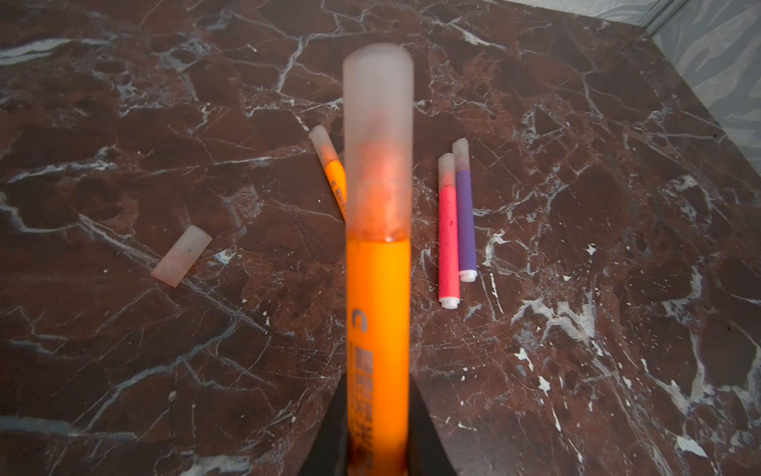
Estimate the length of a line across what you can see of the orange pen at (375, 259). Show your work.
Physical size ≈ 1.4 cm
Edges: (347, 259), (410, 259)
Apparent size = 410 - 347 = 63 px
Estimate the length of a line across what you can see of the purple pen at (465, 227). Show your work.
Physical size ≈ 13.4 cm
Edges: (461, 138), (468, 282)
Apparent size = √((468 - 461)² + (282 - 138)²) = 144 px
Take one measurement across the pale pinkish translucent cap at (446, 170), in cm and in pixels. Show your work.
Physical size ≈ 3.2 cm
Edges: (446, 153), (447, 186)
Apparent size = √((447 - 446)² + (186 - 153)²) = 33 px
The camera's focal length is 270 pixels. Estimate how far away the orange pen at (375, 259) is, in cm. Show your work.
Depth = focal length × physical size / apparent size = 270 × 1.4 / 63 = 6.0 cm
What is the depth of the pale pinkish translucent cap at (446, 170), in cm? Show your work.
Depth = focal length × physical size / apparent size = 270 × 3.2 / 33 = 26.2 cm
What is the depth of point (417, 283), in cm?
21.0
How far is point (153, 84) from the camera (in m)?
0.222
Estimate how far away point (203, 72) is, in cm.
23.9
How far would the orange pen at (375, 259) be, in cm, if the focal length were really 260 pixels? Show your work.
Depth = focal length × physical size / apparent size = 260 × 1.4 / 63 = 5.8 cm
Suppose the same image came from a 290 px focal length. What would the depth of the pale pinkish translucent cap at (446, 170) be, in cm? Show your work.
Depth = focal length × physical size / apparent size = 290 × 3.2 / 33 = 28.1 cm
